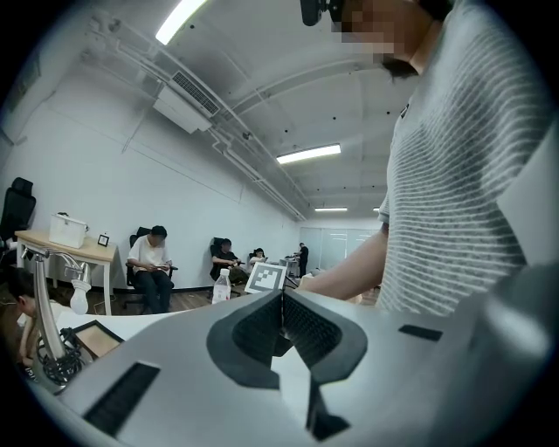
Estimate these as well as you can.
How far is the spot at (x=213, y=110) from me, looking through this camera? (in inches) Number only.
61.4

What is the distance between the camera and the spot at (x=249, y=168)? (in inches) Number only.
110.3

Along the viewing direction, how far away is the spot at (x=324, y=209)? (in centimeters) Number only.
550.5

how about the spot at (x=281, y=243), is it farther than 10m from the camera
no

